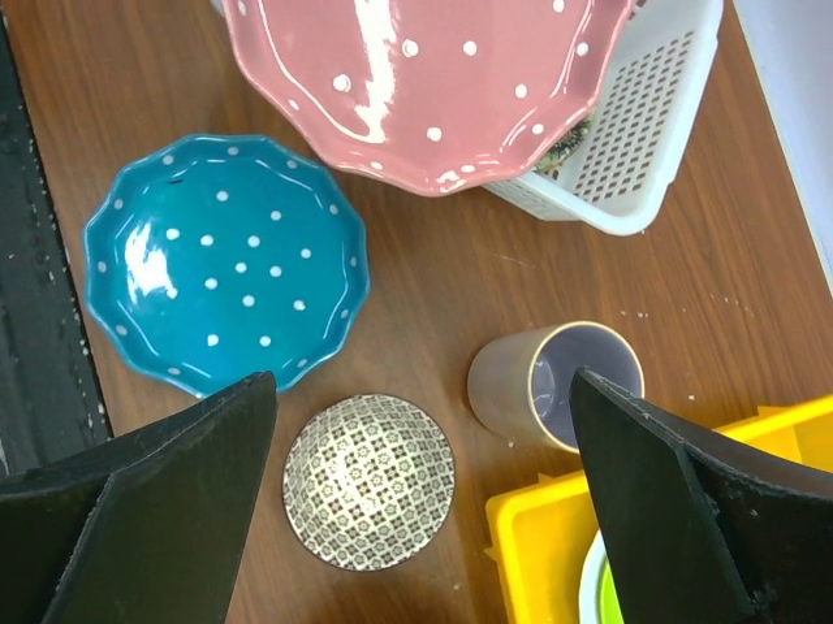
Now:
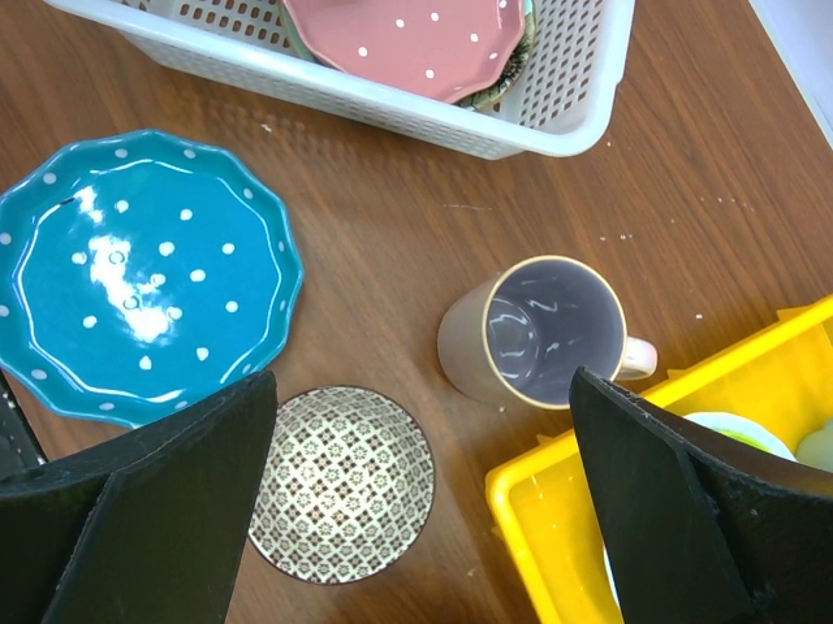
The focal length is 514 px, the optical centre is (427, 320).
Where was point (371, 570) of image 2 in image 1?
[384, 563]
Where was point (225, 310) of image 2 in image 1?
[293, 307]
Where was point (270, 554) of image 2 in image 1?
[300, 532]
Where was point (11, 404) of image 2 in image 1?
[85, 351]
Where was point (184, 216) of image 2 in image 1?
[274, 216]
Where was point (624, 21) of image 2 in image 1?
[683, 139]
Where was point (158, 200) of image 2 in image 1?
[254, 198]
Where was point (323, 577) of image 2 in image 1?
[342, 562]
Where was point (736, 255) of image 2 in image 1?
[731, 350]
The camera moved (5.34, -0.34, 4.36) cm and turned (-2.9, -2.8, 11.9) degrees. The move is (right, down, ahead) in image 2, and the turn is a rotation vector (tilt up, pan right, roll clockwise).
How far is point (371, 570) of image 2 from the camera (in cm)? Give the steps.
Same point in image 1: (384, 563)
Lens distortion: small
Without the rotation = (384, 563) rotated by (2.9, 2.8, -11.9) degrees = (457, 533)
Parallax in x = 457 - 371 = 86 px
Pixels from centre = 457 - 427 = 30 px
Depth = (focal length * move right - pixels from centre * move ahead) / parallax = (514 * 5.34 - 30 * 4.36) / 86 = (2744.76 - 130.8) / 86 = 2613.96 / 86 = 30.4 cm
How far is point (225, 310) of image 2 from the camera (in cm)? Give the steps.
Same point in image 1: (293, 307)
Lens distortion: small
Without the rotation = (293, 307) rotated by (2.9, 2.8, -11.9) degrees = (317, 306)
Parallax in x = 317 - 225 = 92 px
Pixels from centre = 317 - 427 = -110 px
Depth = (focal length * move right - pixels from centre * move ahead) / parallax = (514 * 5.34 - (-110) * 4.36) / 92 = (2744.76 - (-479.6)) / 92 = 3224.36 / 92 = 35.0 cm
